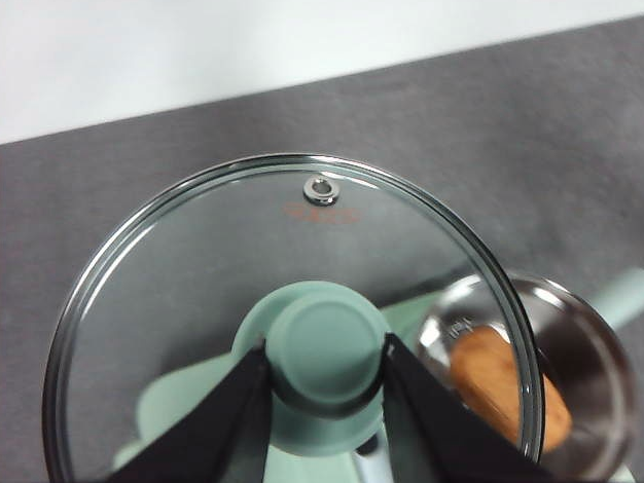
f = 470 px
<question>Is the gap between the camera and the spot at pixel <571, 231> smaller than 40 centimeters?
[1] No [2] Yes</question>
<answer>1</answer>
